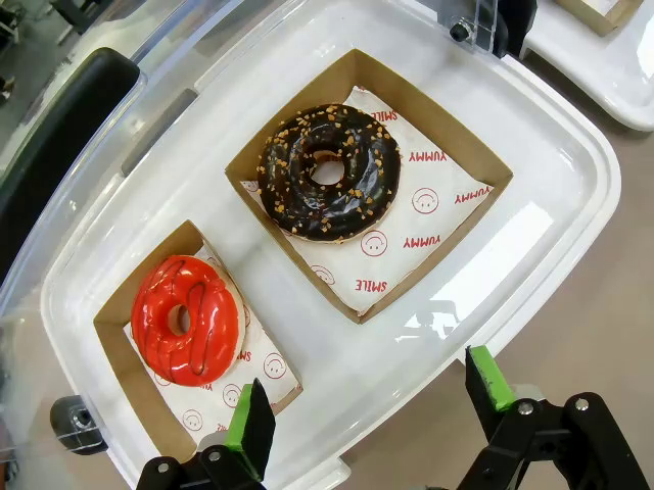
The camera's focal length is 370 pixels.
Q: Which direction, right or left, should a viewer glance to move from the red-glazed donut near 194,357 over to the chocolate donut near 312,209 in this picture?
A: Right
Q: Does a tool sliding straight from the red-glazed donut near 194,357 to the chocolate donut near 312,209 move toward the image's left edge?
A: No
